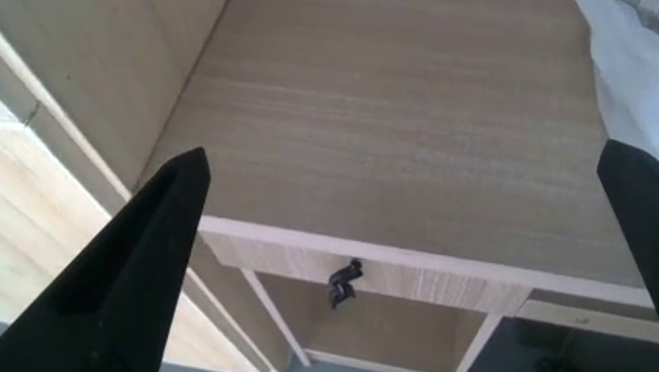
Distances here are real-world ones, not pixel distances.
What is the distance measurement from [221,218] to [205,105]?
104 millimetres

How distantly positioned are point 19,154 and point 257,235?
0.152 m

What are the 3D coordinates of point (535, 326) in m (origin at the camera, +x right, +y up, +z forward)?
(0.374, -0.254, 0.911)

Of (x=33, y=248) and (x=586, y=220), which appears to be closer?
(x=586, y=220)

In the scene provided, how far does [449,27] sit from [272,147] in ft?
0.619

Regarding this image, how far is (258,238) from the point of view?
14.51 inches

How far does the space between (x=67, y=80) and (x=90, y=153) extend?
0.167ft

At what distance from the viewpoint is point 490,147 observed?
36.8 centimetres

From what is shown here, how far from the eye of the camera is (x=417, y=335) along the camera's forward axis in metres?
0.828

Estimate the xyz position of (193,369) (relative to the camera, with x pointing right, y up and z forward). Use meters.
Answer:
(-0.242, -0.328, 0.927)

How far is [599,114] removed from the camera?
37.5cm

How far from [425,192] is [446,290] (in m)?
0.104

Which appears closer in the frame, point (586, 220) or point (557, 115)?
point (586, 220)

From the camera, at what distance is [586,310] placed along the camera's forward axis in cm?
39.3

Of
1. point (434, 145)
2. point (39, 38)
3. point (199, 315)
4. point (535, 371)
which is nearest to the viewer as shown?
point (39, 38)

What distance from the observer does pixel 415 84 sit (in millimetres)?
404

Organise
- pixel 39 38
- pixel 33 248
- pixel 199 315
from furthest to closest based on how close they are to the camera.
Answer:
pixel 199 315 > pixel 33 248 > pixel 39 38

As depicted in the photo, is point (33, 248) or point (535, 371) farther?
point (535, 371)

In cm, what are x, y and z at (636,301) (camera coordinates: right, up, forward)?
(19.6, -7.4, 31.7)

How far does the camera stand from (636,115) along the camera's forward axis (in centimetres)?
31.2

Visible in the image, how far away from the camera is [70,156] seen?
31.1 centimetres

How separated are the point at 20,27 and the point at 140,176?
0.473ft

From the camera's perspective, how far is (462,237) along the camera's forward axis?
0.333m
